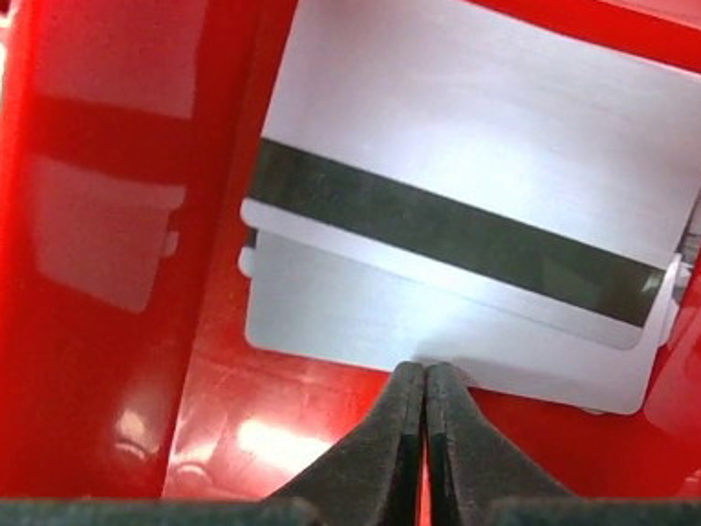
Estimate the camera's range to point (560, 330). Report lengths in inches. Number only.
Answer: 5.6
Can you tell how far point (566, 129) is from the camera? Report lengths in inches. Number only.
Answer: 5.3
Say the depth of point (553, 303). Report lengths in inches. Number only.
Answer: 5.5
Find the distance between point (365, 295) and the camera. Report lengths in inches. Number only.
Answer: 5.8
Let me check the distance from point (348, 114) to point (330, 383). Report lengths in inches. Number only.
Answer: 2.2
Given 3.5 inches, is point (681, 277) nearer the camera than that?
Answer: no
